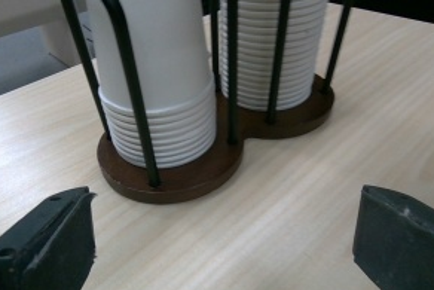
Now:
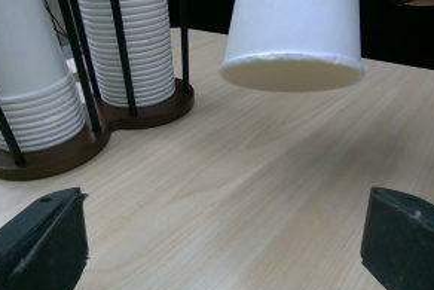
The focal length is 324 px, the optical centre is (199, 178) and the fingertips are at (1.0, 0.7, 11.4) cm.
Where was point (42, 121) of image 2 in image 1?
[182, 136]
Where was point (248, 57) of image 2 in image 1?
out of view
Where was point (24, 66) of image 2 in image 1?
[176, 74]
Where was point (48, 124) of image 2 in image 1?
[188, 139]
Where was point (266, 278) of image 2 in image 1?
out of view
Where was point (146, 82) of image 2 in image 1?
[290, 83]
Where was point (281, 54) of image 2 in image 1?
out of view
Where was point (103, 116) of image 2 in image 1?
[239, 125]
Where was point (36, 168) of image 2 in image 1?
[175, 193]
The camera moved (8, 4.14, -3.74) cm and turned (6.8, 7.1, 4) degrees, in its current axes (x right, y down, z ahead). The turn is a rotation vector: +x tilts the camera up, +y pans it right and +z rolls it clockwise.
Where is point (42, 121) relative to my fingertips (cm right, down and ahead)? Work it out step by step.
In image 1: (182, 136)
Lens distortion: small
Without the rotation = (182, 136) rotated by (-6.8, -7.1, -4) degrees = (140, 177)
Shift in x = 140 - 42 = 98 px
Pixels from centre = 140 - 199 = -59 px
Depth = (focal length * move right - pixels from centre * move ahead) / shift = (324 * 8 - (-59) * (-3.74)) / 98 = (2592 - 220.66) / 98 = 2371.34 / 98 = 24.2 cm
Right of the camera = (x - centre x) * depth / focal length = (42 - 199) * 24.2 / 324 = -11.7 cm
Down from the camera = (y - centre y) * depth / focal length = (121 - 178) * 24.2 / 324 = -4.3 cm
From the fingertips = (right, down, depth) - fingertips = (-11.7, -4.3, 24.2) - (1.0, 0.7, 11.4) = (-12.7, -5.0, 12.8) cm
Between the fingers? no
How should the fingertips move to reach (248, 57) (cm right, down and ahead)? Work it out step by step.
In image 1: out of view, so can't triangulate
Depth ≈ 15.9 cm
Right of the camera = (x - centre x) * depth / focal length = (248 - 199) * 15.9 / 324 = 2.4 cm
Down from the camera = (y - centre y) * depth / focal length = (57 - 178) * 15.9 / 324 = -5.9 cm
From the fingertips = (right, down, depth) - fingertips = (2.4, -5.9, 15.9) - (1.0, 0.7, 11.4) = (1.4, -6.6, 4.5) cm
Between the fingers? no
